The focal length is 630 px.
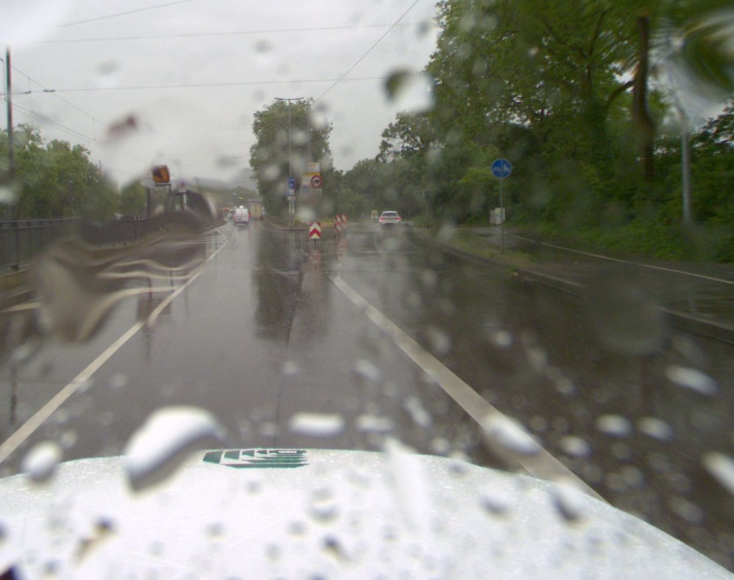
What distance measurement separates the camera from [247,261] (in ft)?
94.8

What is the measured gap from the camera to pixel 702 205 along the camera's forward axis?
755 inches

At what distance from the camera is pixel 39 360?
20.0ft

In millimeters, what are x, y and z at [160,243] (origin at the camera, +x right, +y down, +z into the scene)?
(-9203, -2011, 26648)

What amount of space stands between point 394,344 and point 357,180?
22.3m

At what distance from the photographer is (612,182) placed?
24.0 meters

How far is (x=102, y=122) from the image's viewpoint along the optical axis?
2558 cm

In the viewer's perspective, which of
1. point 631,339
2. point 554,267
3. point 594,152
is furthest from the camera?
point 594,152

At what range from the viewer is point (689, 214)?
17.6 metres

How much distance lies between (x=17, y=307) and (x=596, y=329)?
333 inches

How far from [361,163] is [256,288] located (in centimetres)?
745

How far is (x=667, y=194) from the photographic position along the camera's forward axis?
69.9ft

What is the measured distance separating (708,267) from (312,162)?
56118mm

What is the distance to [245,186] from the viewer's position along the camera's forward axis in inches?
1120

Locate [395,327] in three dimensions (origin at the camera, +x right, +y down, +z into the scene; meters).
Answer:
(0.27, 0.44, 8.55)

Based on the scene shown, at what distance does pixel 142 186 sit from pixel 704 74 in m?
22.4

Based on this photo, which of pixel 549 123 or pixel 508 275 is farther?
pixel 549 123

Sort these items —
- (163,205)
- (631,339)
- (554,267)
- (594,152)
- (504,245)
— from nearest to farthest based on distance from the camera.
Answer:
(631,339)
(554,267)
(504,245)
(594,152)
(163,205)

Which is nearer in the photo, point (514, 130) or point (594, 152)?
point (594, 152)

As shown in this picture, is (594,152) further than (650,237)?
Yes

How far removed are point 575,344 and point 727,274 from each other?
6919 millimetres

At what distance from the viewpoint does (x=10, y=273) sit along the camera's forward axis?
1075cm

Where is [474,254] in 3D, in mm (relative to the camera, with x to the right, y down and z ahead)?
(3103, -1189, 20878)
